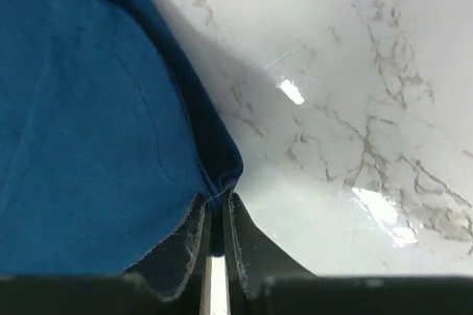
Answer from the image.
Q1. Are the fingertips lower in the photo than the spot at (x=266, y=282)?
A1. no

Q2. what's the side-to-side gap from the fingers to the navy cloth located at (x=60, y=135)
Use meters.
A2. 0.082 meters left

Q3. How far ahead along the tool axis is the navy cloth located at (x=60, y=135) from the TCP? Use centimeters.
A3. 5.9 centimeters

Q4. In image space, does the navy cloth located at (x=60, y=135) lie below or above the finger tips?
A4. above

